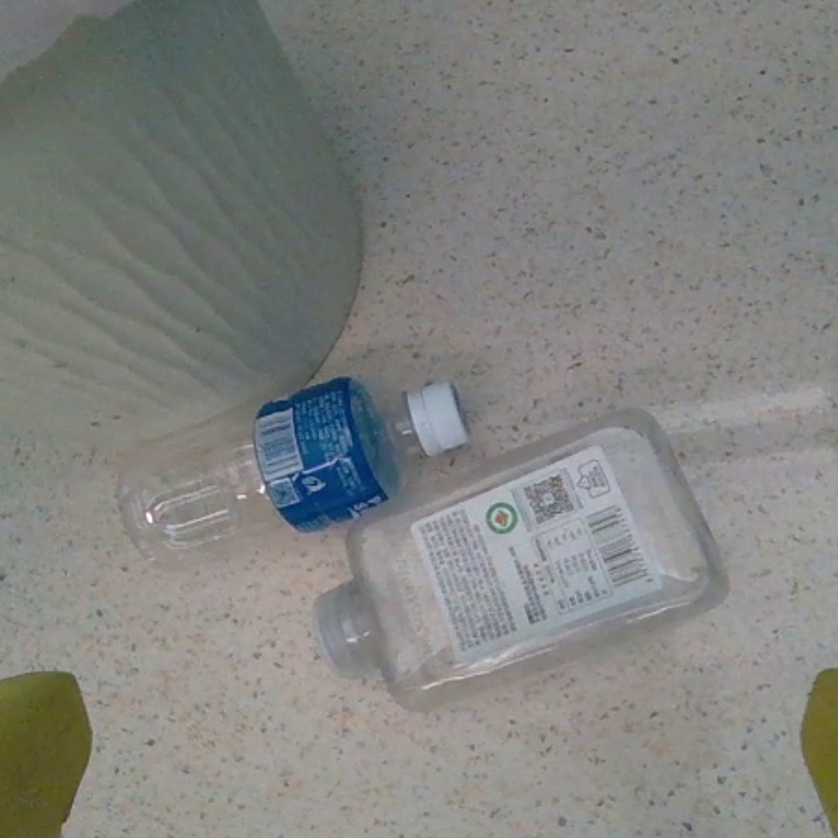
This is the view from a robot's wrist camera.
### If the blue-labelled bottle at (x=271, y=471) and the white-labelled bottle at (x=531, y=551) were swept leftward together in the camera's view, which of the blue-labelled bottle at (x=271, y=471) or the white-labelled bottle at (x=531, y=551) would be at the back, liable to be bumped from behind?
the white-labelled bottle

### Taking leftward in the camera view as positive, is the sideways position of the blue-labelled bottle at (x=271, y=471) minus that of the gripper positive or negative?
positive

